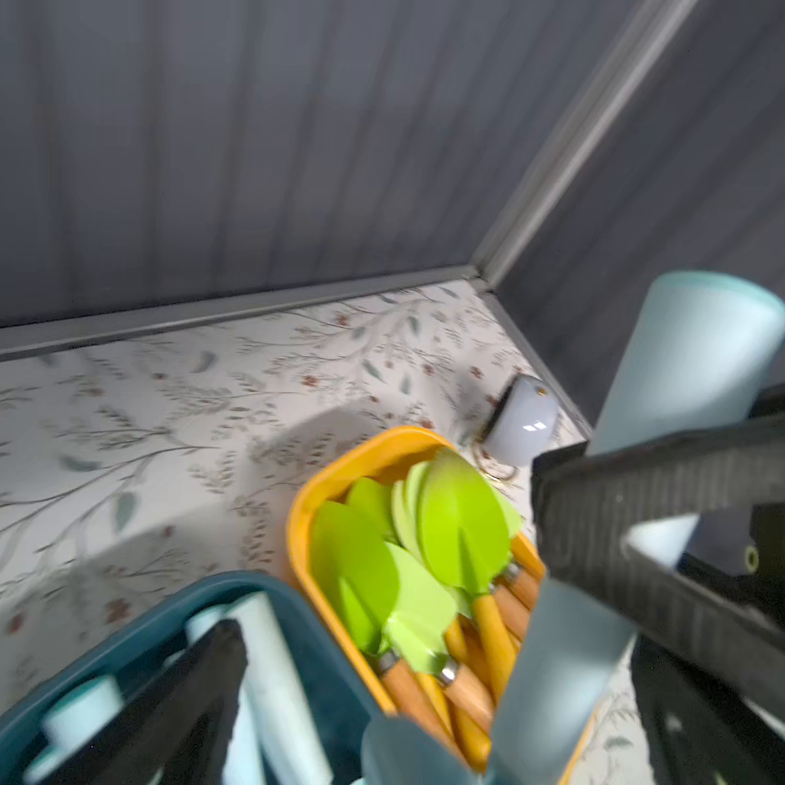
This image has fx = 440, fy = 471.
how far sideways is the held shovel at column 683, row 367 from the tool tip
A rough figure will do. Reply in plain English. I'd say 4 centimetres right.
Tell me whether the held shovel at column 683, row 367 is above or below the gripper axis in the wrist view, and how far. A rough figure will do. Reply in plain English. You need 6 centimetres up.
